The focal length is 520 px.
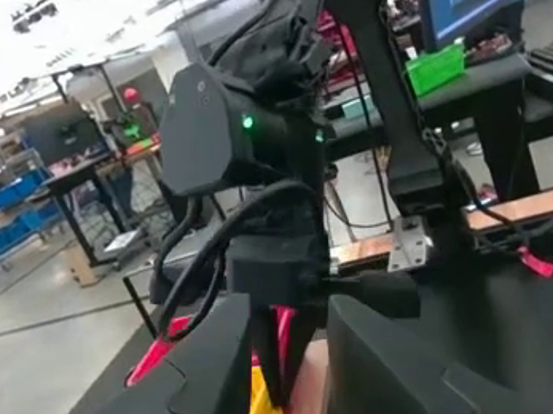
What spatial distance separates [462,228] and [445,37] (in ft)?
1.272

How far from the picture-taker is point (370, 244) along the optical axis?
813 mm

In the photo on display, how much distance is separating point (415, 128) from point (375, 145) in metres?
0.416

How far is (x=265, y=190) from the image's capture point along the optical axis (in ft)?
1.137

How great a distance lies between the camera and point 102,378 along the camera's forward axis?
8.100 ft

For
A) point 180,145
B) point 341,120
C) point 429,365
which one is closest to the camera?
point 429,365

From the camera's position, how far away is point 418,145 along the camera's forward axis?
2.002 ft

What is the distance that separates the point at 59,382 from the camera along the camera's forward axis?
8.508 feet

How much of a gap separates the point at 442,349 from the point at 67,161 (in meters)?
3.956

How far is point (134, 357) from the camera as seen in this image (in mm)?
2538

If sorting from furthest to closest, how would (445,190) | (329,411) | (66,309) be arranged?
(66,309)
(445,190)
(329,411)

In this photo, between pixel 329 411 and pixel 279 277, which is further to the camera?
pixel 329 411

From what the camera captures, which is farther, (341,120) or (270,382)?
(341,120)

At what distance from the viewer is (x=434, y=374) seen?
70 mm

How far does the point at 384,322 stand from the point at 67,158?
4.279 meters

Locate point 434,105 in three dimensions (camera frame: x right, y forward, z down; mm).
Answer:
(281, 953, -181)

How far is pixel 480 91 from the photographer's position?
0.939 m

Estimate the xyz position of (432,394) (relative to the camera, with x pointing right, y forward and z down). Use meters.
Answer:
(0.019, 0.065, 0.023)

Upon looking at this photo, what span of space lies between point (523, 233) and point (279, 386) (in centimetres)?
39.2

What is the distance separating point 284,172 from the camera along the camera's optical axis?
350mm

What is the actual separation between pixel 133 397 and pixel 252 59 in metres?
0.334

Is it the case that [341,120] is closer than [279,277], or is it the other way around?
[279,277]

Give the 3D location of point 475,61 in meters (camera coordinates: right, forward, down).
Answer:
(0.393, 1.058, -0.288)
